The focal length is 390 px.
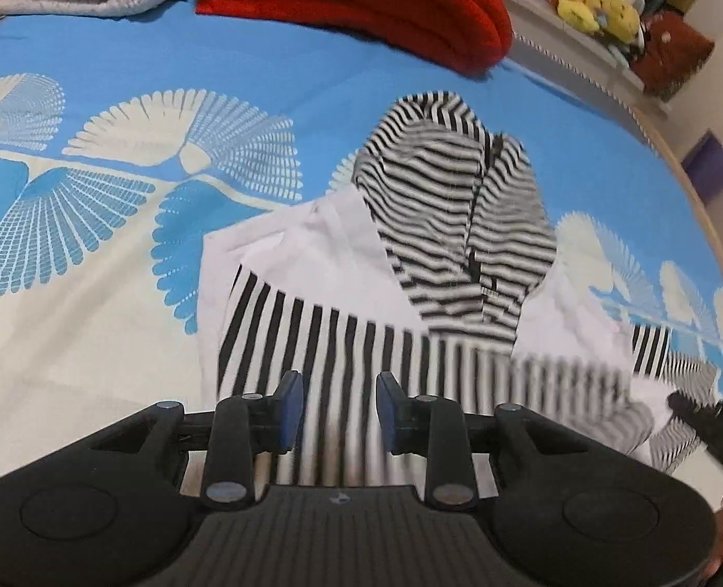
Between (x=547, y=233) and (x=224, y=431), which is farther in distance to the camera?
(x=547, y=233)

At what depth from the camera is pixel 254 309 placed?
11.10 inches

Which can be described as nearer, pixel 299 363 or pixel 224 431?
pixel 224 431

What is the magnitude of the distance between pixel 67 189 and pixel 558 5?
52.54 inches

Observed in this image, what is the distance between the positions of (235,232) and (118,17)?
1.693ft

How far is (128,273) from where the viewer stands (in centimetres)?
26.2

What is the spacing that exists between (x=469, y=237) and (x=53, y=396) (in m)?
0.402

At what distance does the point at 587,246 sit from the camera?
0.486 metres

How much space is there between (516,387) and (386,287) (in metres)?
0.152

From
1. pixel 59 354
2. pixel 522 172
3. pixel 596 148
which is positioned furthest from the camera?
pixel 596 148

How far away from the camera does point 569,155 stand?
2.008 feet

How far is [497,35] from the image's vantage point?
0.531 meters

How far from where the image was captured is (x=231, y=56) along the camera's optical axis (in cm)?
43.7

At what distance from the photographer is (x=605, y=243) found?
1.683ft

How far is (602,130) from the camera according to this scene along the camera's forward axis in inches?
30.47

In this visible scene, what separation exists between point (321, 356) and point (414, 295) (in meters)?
0.102

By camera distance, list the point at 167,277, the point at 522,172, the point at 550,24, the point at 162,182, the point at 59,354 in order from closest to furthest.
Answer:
the point at 59,354, the point at 167,277, the point at 162,182, the point at 522,172, the point at 550,24

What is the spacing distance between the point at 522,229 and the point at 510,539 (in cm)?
39.3

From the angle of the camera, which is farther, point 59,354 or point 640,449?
point 640,449

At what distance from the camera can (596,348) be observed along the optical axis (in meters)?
0.385

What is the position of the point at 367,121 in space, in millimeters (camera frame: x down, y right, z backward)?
(-213, 9, -447)

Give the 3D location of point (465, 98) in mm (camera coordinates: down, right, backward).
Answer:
(-326, 177, -574)

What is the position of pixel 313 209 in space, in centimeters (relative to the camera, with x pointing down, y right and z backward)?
(-7.5, -4.3, -33.7)
